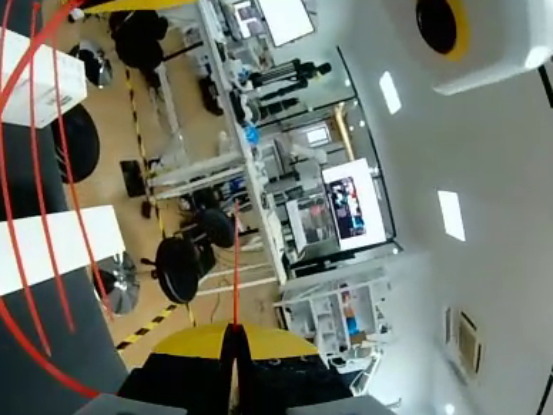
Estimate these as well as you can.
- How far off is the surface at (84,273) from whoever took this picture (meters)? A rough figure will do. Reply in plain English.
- Somewhere near 0.4m.
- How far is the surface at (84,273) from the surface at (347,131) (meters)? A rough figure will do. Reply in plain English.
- Straight line: 5.5m.
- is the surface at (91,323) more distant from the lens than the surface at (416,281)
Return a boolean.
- False
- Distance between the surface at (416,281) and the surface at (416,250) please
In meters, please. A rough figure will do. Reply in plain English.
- The distance is about 0.5m.
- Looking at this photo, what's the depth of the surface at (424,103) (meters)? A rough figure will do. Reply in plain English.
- Its depth is about 3.1m.
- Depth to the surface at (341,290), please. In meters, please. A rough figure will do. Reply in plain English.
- 4.2m or so.
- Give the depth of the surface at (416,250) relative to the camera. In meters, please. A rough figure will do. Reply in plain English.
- It's roughly 4.4m from the lens.
